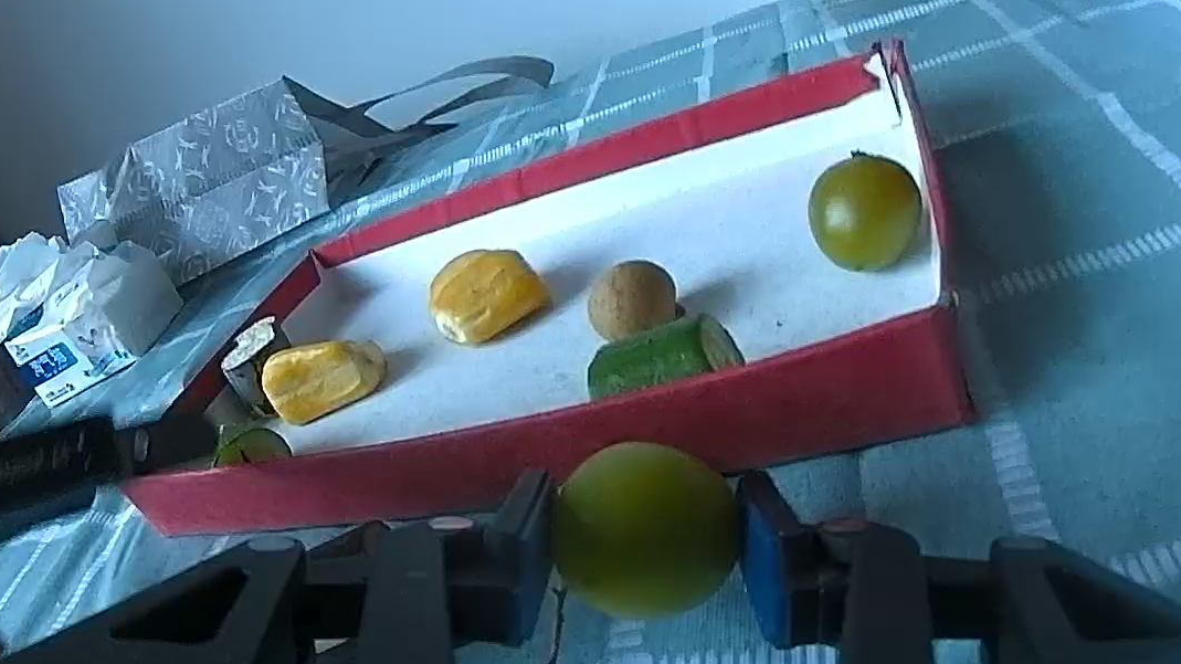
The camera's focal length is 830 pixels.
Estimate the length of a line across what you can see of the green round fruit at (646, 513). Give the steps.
Actual size ~ 2.8 cm
Edge pixels: (646, 443), (646, 618)
Size in pixels = 618 - 443 = 175 px
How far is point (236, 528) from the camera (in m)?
0.269
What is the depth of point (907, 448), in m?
0.185
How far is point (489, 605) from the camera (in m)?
0.090
